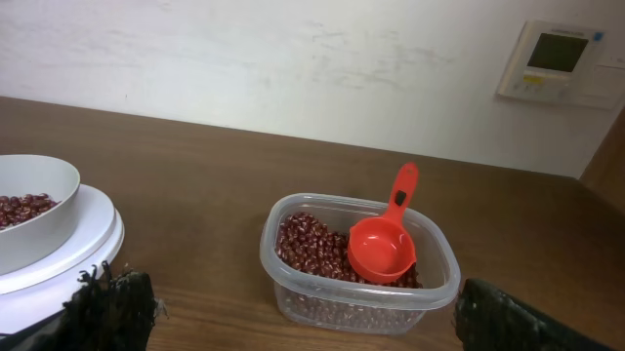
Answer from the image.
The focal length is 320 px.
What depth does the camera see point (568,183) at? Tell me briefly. 62.5 centimeters from the camera.
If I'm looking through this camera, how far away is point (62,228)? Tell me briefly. The depth is 25.5 centimeters.
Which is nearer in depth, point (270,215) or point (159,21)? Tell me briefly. Point (270,215).
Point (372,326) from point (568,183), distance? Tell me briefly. ~59.8 centimeters
